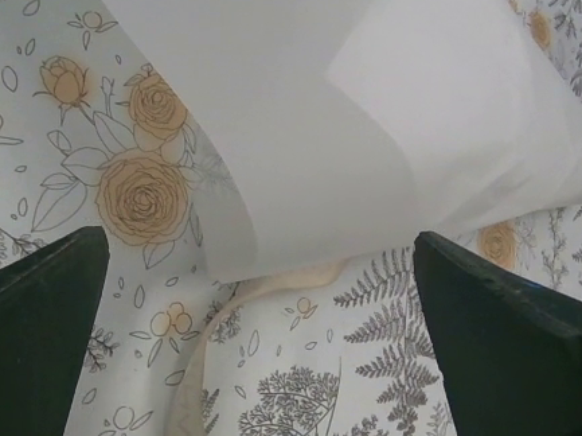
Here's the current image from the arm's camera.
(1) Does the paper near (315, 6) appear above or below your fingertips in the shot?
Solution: above
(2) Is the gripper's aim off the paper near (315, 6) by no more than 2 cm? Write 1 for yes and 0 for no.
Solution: 0
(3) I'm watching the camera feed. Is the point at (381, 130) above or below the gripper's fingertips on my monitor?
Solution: above
